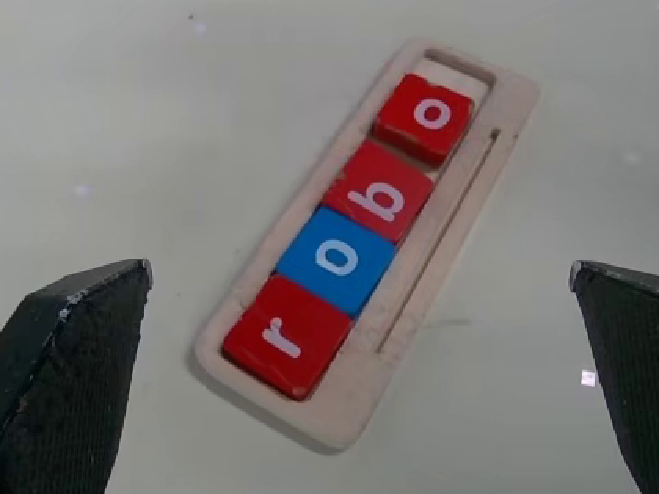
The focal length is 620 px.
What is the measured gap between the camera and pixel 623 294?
0.089 metres

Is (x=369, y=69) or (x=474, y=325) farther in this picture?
(x=369, y=69)

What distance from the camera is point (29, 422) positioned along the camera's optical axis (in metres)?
0.062

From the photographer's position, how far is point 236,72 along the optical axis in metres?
0.246

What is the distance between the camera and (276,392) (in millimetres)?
188

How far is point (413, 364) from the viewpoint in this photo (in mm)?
197

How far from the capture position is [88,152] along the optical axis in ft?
0.735

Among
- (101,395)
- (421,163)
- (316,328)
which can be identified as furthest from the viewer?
(421,163)

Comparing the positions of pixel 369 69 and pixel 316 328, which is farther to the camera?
pixel 369 69

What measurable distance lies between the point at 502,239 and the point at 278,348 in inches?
3.48

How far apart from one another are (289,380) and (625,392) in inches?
4.44

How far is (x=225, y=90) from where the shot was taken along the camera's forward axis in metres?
0.242

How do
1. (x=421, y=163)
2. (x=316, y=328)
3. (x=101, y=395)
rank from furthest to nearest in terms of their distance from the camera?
(x=421, y=163), (x=316, y=328), (x=101, y=395)

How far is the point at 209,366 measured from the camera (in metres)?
0.191

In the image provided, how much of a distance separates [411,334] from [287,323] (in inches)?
1.57

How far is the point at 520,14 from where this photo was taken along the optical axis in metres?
0.270

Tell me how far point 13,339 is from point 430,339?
15.0cm

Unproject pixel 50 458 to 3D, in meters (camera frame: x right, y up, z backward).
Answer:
(-0.030, -0.023, -0.066)

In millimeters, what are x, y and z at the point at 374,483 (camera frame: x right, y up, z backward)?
(13, -68, -178)

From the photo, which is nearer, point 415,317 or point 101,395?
point 101,395

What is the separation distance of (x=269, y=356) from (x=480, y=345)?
0.222ft

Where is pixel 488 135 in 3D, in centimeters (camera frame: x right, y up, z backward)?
(6.1, 4.3, -23.8)

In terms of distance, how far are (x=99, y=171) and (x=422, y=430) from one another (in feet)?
0.466
